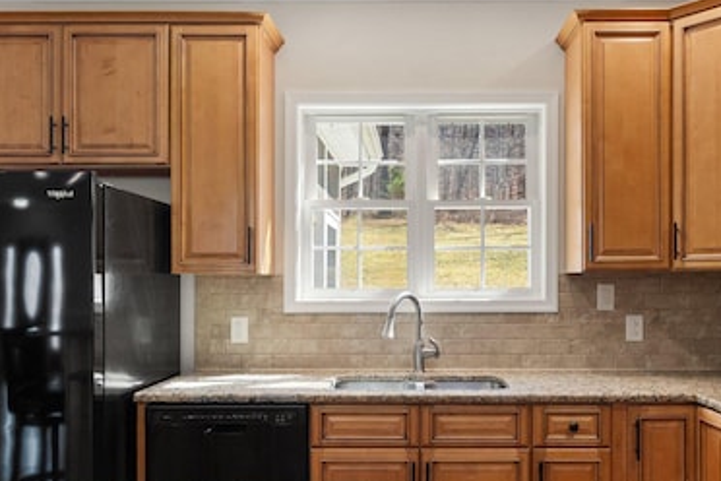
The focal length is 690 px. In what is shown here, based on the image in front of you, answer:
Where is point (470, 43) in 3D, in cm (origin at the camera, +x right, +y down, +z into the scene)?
(52, -92, 325)

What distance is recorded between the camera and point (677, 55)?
276 centimetres

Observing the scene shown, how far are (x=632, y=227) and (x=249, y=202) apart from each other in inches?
62.9

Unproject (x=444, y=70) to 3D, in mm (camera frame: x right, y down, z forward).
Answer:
(402, -789, 3257)

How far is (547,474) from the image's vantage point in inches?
97.0

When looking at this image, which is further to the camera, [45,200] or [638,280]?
[638,280]

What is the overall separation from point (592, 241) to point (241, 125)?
1.54 metres

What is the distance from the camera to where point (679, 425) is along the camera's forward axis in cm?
243

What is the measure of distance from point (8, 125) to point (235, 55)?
98 centimetres

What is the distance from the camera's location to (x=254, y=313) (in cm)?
324

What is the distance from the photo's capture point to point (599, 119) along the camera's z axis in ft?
9.25

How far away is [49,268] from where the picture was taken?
2424 mm

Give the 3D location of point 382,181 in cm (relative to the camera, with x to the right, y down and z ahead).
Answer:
(12, -28, 336)

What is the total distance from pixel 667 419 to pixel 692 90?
1.31 m

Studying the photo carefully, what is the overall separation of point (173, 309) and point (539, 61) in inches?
79.8

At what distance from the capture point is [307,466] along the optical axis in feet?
8.32

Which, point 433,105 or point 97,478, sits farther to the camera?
point 433,105

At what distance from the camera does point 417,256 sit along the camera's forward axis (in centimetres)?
328

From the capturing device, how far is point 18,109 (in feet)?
9.88

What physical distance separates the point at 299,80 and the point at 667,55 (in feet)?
5.34

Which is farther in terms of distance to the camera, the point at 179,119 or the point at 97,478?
the point at 179,119
